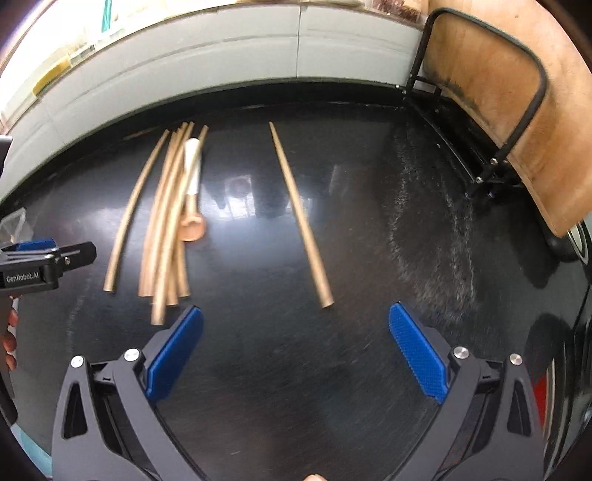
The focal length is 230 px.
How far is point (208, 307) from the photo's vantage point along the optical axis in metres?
0.209

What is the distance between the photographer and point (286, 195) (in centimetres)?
27.1

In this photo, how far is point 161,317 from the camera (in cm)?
19.7

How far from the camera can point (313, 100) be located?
0.350m

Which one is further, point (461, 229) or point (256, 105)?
point (256, 105)

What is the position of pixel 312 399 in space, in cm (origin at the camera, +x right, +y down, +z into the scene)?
(1.4, 14.7, 18.1)

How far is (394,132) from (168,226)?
0.393 meters

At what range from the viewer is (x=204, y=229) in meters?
0.243

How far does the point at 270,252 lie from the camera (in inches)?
9.41

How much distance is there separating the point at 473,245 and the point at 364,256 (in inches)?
7.06

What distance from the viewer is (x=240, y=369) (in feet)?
0.616

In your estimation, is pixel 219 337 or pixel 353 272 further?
pixel 353 272

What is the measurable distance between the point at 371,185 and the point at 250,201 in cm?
16.1

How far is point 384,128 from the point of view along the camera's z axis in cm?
35.2

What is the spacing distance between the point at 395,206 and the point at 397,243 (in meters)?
0.055

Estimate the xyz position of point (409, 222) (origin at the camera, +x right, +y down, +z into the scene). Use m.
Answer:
(0.145, -0.029, 0.272)

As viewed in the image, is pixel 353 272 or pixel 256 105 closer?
pixel 353 272

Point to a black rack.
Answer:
(539, 96)

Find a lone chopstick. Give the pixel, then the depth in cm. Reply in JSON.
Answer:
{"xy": [302, 218], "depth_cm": 25.9}
